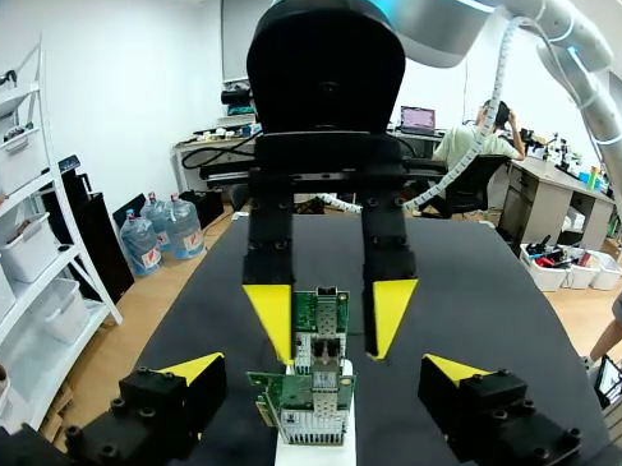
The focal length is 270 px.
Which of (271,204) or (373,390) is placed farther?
(373,390)

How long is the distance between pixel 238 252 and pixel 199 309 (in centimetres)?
17.0

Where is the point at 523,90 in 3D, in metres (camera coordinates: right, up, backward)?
(2.341, 1.716, -2.003)

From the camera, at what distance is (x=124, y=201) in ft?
6.27

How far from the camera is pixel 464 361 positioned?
0.925ft

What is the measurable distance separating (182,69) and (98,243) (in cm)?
206.8

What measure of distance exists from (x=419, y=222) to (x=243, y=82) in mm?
3164

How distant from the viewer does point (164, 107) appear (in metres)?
2.20

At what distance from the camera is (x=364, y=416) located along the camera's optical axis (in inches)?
9.33

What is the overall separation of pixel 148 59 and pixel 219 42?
130.7cm

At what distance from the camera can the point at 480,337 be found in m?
0.31

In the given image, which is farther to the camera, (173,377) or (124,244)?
(124,244)

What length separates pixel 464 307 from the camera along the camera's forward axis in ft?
1.22

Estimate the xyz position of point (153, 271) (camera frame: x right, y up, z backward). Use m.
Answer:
(-1.188, -0.261, -1.767)

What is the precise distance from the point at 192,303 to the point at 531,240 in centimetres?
210.2

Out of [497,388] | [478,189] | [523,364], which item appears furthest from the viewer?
[478,189]

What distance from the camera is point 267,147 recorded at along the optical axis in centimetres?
15.1

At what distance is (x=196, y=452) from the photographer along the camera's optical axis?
0.638 feet

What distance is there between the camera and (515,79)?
1992 mm

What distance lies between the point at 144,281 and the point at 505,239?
102.37 inches

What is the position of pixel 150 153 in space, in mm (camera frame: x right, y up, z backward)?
(-1526, 787, -2155)

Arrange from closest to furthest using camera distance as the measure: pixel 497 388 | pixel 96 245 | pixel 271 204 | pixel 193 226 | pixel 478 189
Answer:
pixel 497 388 < pixel 271 204 < pixel 96 245 < pixel 478 189 < pixel 193 226

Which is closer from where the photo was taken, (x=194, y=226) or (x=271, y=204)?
(x=271, y=204)
